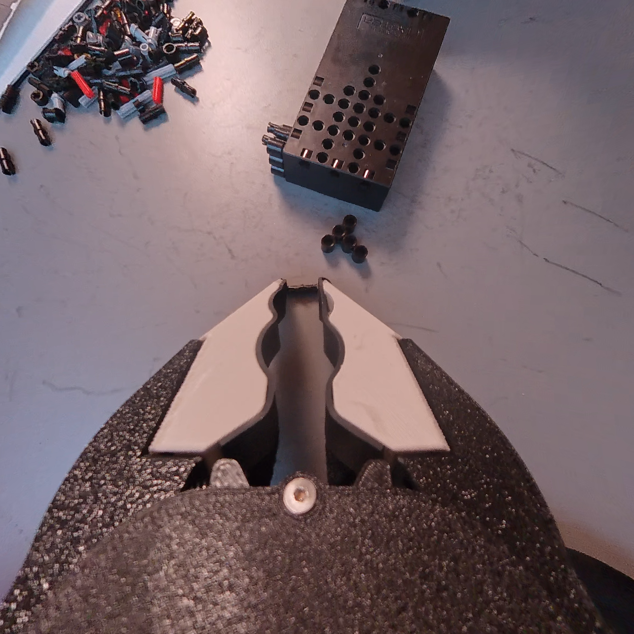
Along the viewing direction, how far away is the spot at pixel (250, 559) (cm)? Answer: 4.4
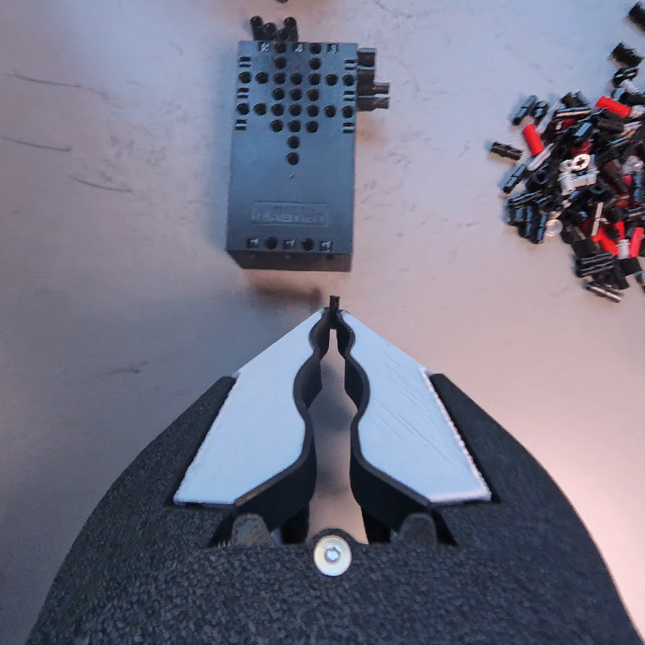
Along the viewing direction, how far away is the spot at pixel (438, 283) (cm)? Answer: 16.7
